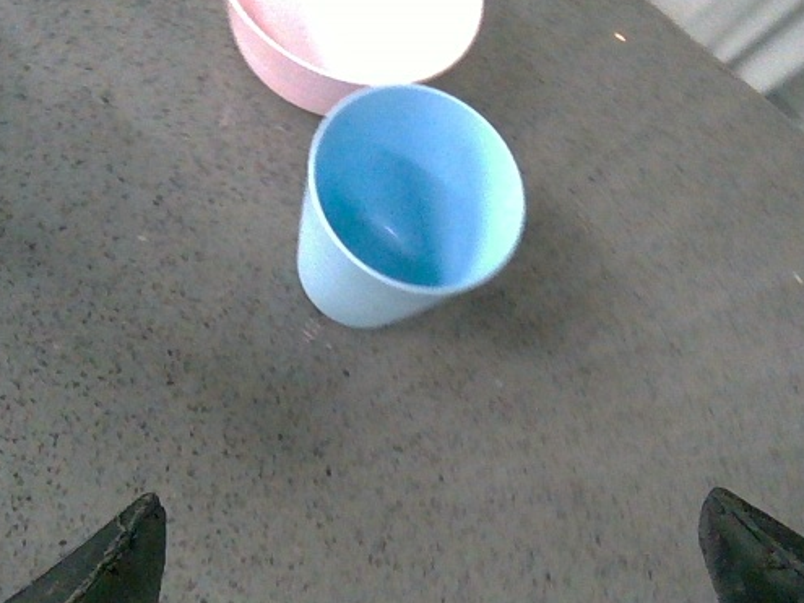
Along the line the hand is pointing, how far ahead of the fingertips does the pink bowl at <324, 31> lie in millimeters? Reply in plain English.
Around 281 millimeters to go.
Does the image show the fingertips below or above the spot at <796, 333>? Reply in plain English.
In the image, the fingertips are below the spot at <796, 333>.
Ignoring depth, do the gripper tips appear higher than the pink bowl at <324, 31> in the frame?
No.
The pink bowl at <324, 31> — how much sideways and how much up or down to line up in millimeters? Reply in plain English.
Go 35 millimeters to the left and 52 millimeters up.
